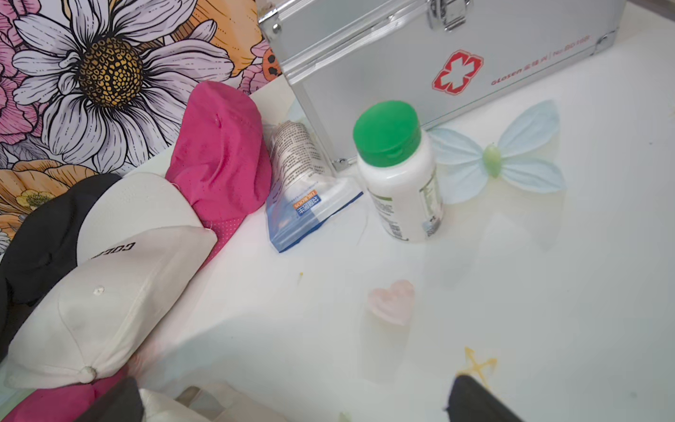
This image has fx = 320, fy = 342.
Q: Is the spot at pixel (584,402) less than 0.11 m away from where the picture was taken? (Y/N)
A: N.
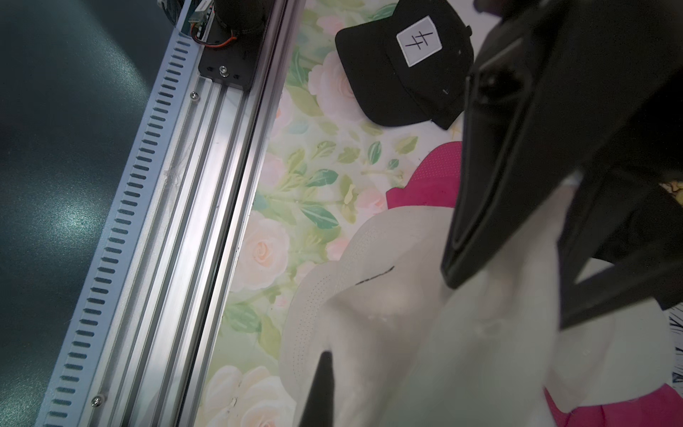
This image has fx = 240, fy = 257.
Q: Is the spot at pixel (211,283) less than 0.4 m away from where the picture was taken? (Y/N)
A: Y.
